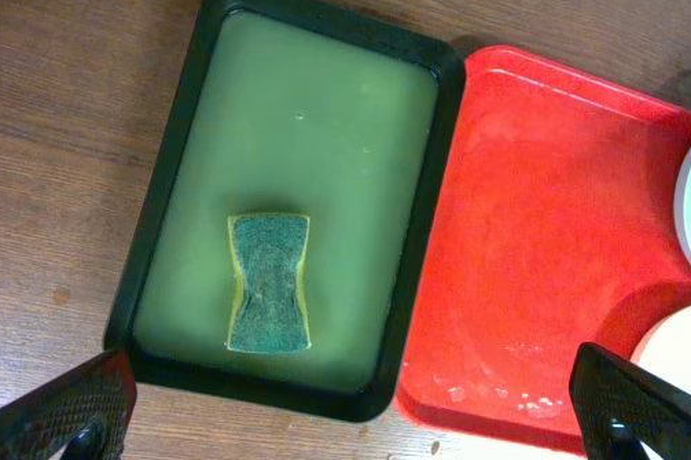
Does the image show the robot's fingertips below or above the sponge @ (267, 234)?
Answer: below
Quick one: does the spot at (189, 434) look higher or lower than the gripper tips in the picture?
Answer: lower
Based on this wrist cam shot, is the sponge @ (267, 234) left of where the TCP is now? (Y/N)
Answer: Y
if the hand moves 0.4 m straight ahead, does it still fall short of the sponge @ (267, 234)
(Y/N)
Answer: N
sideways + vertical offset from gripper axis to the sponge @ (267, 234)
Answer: left: 2.3 in, then down: 2.8 in
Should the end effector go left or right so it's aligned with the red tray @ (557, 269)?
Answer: right
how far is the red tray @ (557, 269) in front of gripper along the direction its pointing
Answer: about 9.3 in
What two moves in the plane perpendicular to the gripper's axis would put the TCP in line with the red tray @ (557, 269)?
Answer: right: 6.5 in, then down: 5.1 in
